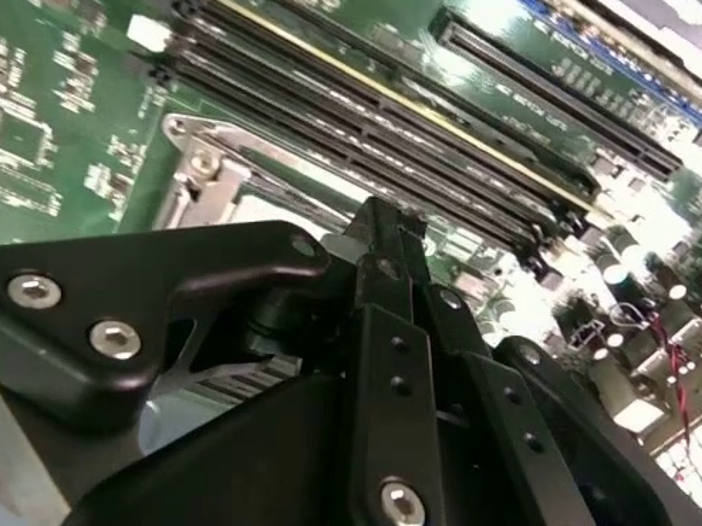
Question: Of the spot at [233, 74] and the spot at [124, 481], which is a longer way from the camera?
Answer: The spot at [233, 74]

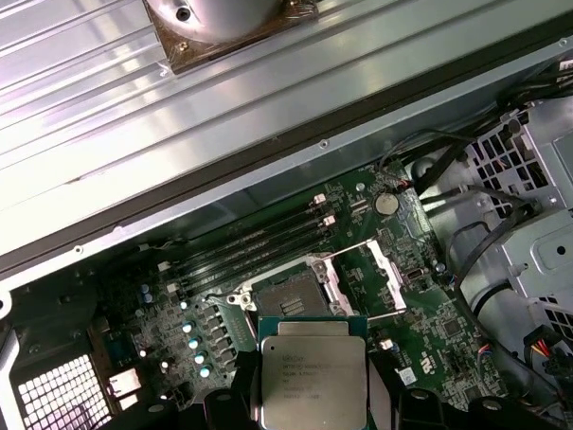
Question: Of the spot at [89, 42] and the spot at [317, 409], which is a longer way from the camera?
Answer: The spot at [89, 42]

